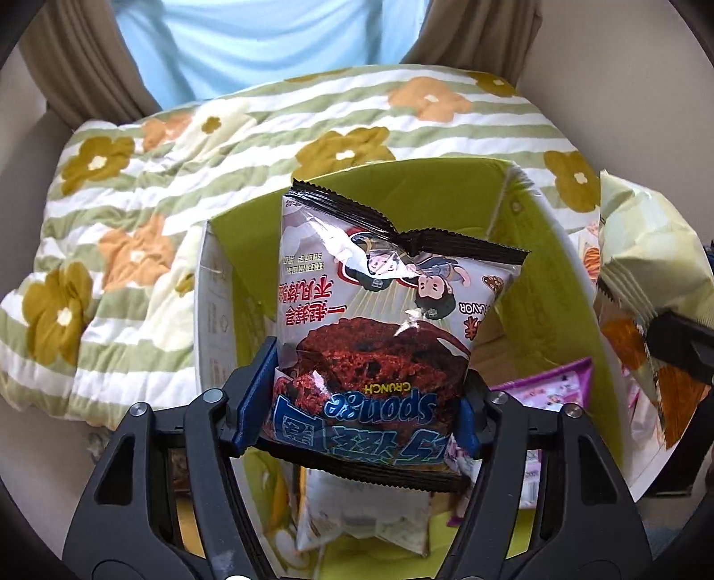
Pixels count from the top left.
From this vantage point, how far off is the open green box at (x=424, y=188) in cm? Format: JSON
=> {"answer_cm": 20.4}
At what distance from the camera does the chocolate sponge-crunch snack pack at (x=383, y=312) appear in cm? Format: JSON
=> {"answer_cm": 8.6}
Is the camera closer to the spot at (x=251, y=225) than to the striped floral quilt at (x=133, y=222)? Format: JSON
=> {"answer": true}
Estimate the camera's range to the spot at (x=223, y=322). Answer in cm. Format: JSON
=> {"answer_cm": 16.5}
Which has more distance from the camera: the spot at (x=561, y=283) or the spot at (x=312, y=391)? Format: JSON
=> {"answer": "spot at (x=561, y=283)"}
